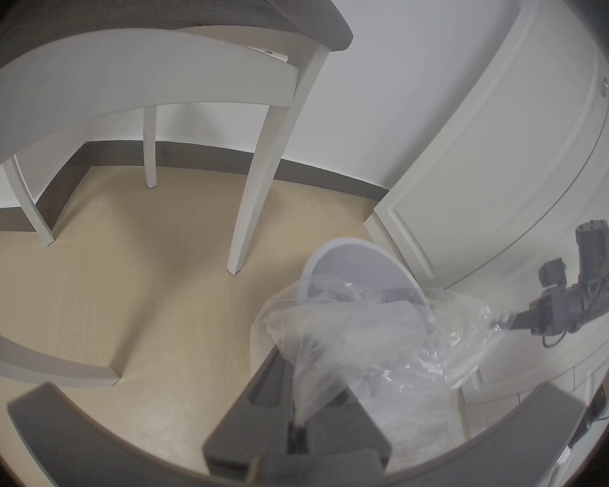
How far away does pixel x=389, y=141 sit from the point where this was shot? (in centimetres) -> 70.4 centimeters
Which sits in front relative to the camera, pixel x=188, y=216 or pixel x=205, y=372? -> pixel x=205, y=372
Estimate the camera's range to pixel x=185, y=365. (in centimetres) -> 23.9 centimeters
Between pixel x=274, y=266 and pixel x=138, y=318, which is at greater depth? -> pixel x=274, y=266
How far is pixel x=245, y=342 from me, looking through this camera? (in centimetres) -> 31.3 centimeters
